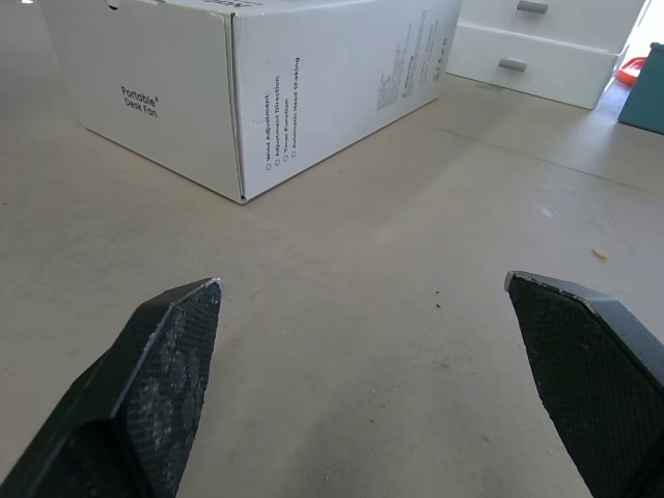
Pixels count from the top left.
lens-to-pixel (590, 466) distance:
7.1 cm
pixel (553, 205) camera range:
22.4 cm
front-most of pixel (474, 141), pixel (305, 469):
pixel (305, 469)
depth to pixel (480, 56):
39.1 cm
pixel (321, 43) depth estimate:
19.6 cm
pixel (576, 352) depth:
7.4 cm
